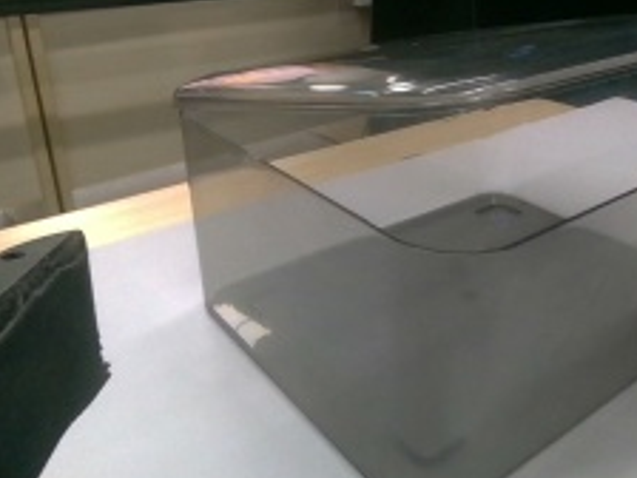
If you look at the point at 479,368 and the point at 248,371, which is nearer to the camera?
the point at 479,368

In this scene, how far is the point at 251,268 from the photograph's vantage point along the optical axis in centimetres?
23.5

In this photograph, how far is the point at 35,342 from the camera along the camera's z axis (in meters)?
0.075

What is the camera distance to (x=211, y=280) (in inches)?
10.87

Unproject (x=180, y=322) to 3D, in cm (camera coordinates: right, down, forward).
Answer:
(-6.4, 3.9, 28.8)

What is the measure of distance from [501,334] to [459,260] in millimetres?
34

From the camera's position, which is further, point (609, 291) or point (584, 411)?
point (584, 411)

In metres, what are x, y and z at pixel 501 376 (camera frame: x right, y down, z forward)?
(0.054, 0.040, 0.183)

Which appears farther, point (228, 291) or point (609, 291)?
point (228, 291)

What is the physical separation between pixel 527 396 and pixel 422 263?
72 mm

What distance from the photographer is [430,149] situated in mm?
372

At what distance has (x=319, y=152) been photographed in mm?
329

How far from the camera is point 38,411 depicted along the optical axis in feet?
0.249

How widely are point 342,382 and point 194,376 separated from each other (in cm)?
7.9

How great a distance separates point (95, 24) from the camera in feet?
4.421

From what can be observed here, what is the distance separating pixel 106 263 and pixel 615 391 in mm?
253

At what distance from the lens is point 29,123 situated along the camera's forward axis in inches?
52.76
